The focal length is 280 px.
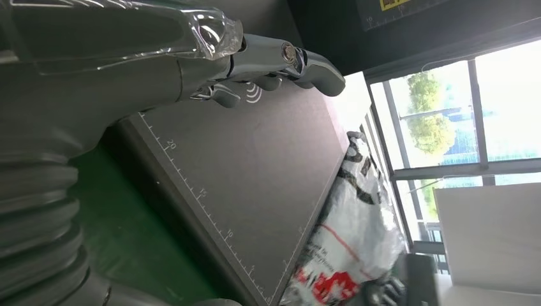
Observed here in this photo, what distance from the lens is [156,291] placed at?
0.771 ft
